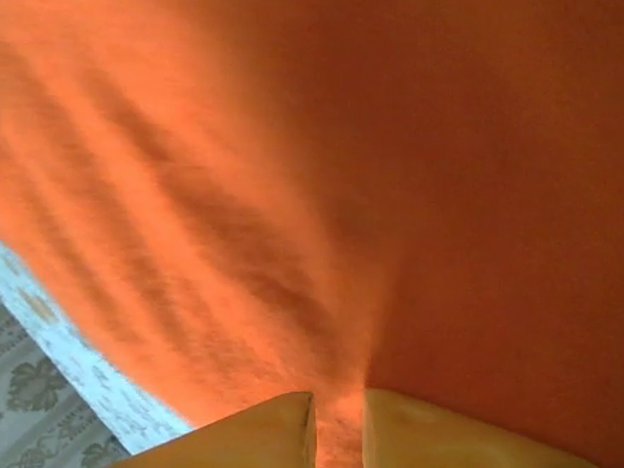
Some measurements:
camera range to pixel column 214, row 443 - 0.07 m.
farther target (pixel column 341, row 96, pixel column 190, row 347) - Pixel column 190, row 347.
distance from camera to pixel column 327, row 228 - 0.08 m.
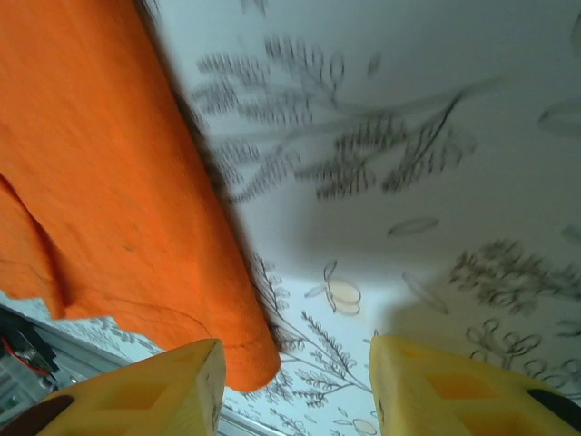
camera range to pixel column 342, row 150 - 0.07 m.
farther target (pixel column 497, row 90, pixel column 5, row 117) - Pixel column 5, row 117.
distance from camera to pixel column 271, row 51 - 0.07 m.
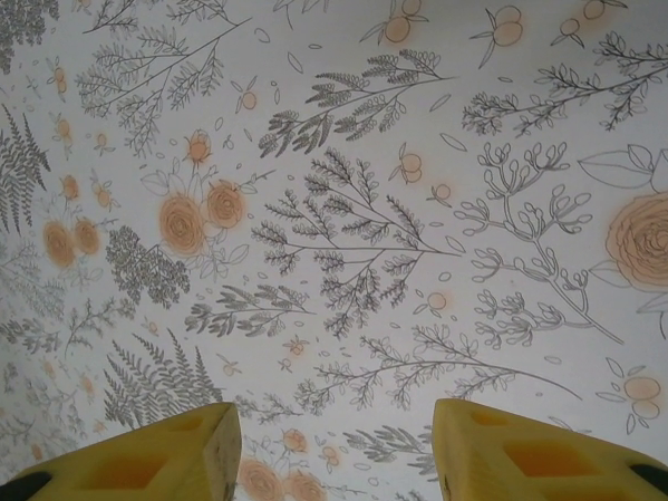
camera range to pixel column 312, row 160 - 0.23 m.
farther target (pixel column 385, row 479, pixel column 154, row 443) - Pixel column 385, row 479.
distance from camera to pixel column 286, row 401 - 0.28 m.
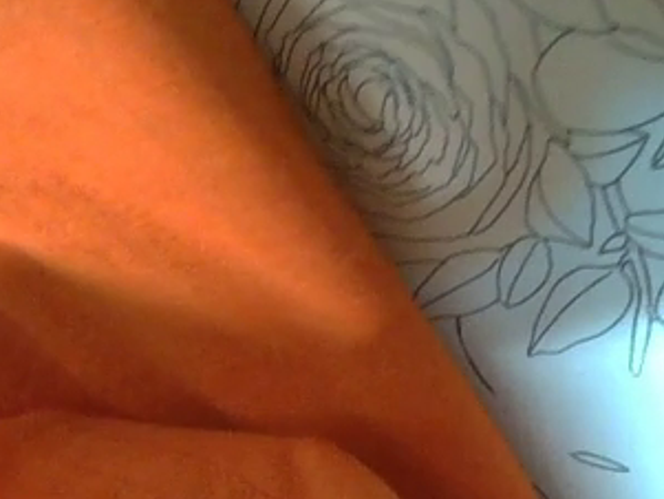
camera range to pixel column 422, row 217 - 0.10 m.
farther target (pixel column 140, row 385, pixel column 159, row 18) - Pixel column 140, row 385.
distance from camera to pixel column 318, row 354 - 0.11 m.
